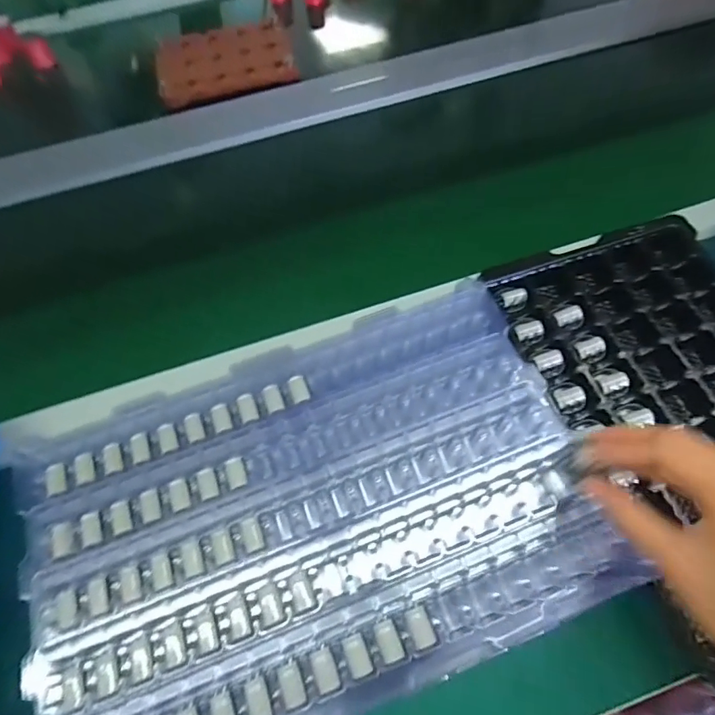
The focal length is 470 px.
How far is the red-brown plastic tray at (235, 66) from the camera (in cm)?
66.4
